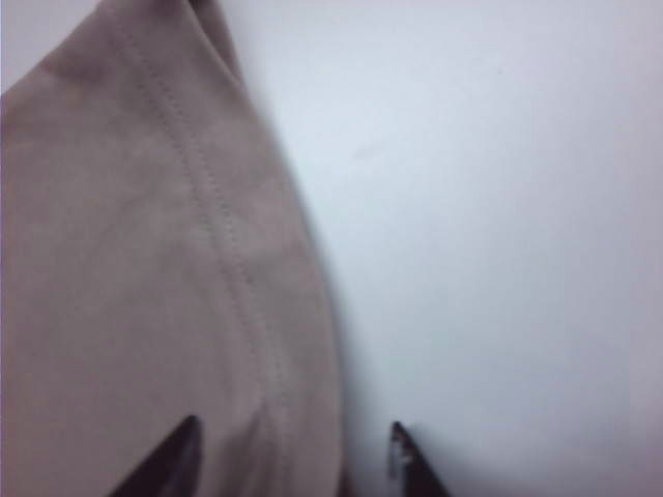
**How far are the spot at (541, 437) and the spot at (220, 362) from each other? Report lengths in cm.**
Roughly 8.0 cm.

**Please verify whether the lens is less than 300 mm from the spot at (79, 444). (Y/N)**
Y

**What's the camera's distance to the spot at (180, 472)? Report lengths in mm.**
Approximately 83 mm.

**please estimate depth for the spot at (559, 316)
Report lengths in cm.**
That's 10.0 cm.

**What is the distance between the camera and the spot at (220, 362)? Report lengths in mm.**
It's roughly 128 mm from the lens.

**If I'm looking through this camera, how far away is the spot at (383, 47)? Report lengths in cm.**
The camera is 11.8 cm from the spot at (383, 47).

